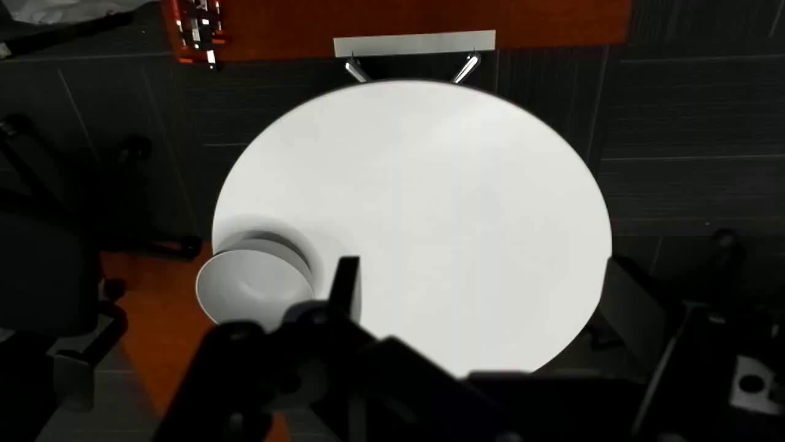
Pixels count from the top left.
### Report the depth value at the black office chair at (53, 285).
About 44.1 inches.

